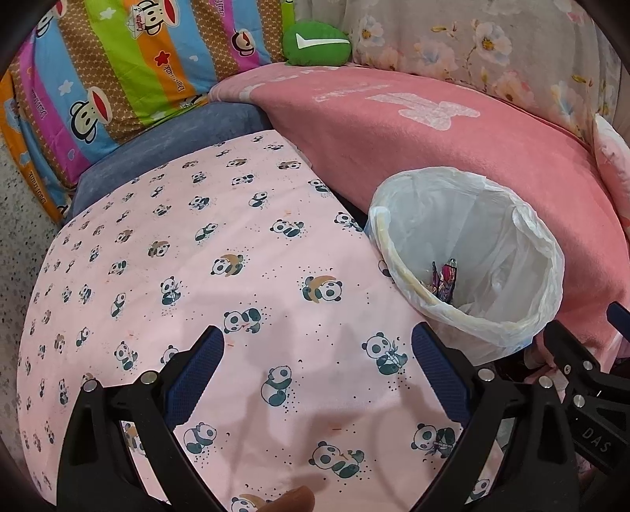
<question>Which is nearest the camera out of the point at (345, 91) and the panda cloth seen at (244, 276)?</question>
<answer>panda cloth seen at (244, 276)</answer>
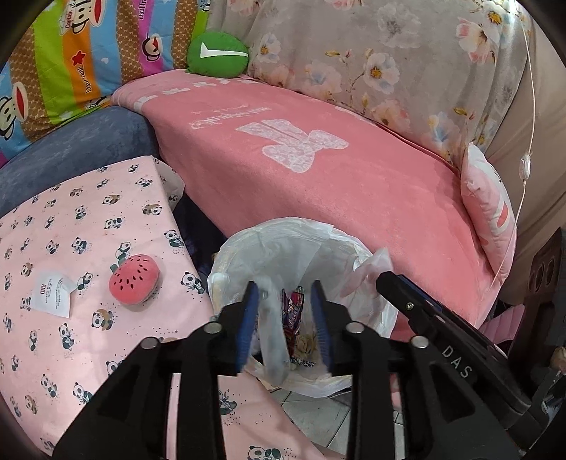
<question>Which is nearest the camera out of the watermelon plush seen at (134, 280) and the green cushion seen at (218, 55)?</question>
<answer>watermelon plush</answer>
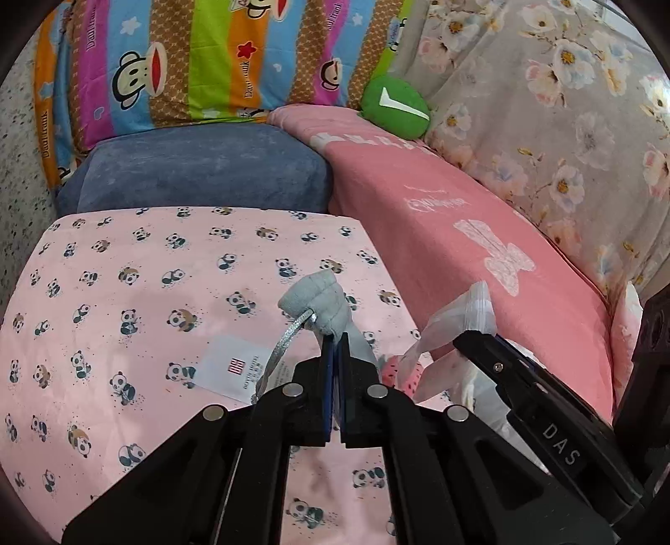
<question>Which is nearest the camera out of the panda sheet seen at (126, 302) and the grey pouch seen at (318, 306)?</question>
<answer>grey pouch</answer>
